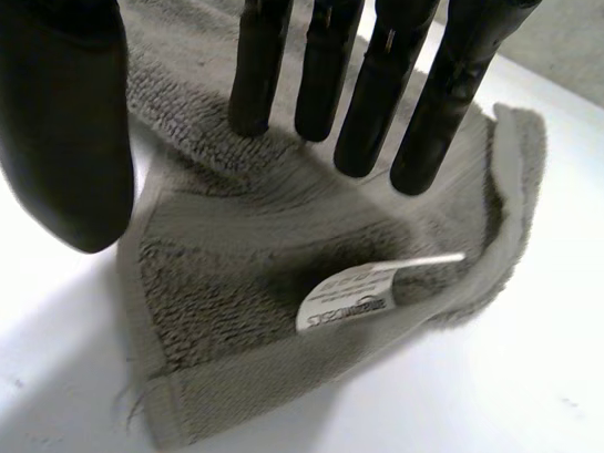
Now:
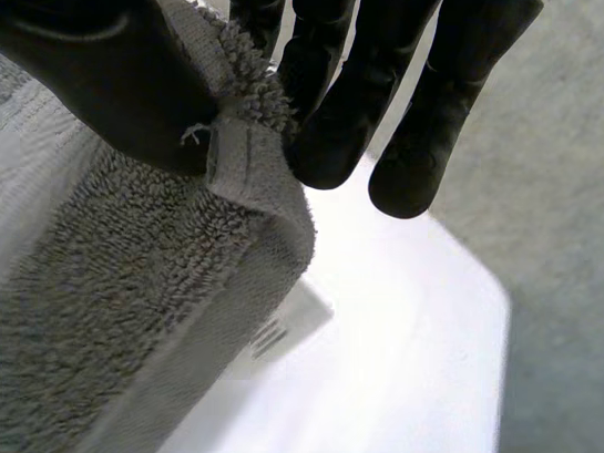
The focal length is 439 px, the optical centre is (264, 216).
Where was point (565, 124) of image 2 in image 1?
out of view
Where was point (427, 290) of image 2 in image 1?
out of view
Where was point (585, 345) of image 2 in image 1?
out of view
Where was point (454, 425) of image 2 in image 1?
out of view
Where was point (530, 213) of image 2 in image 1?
out of view
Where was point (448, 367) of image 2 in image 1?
out of view
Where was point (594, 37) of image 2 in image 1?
out of view
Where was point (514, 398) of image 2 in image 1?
out of view
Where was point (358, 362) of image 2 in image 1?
out of view
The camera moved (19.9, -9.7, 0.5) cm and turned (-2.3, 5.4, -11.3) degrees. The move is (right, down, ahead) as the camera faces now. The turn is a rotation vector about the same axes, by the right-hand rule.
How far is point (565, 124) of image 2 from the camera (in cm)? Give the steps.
Match in image 1: out of view, so can't triangulate
Depth by eye ≈ 55.0 cm
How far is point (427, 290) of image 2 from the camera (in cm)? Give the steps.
Match in image 1: out of view, so can't triangulate
Depth by eye ≈ 54.3 cm
